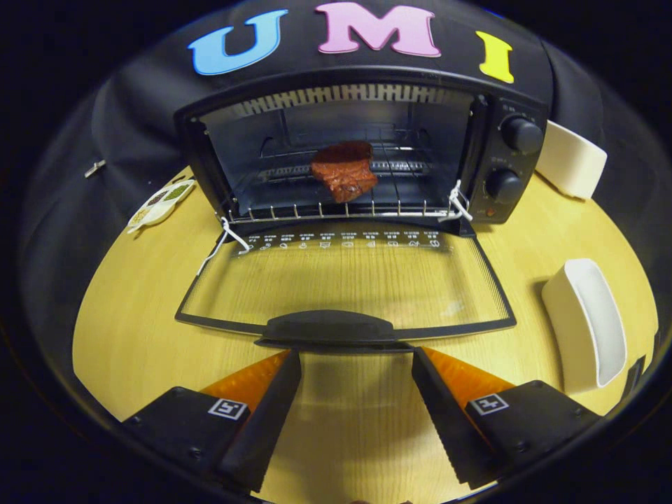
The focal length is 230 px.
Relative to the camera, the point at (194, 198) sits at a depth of 38 centimetres.
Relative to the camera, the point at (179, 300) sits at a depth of 20 centimetres.
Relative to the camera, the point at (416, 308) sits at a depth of 17 centimetres.
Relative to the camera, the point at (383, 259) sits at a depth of 21 centimetres.
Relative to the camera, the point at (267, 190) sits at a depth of 28 centimetres.
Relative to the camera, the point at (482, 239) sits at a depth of 22 centimetres.
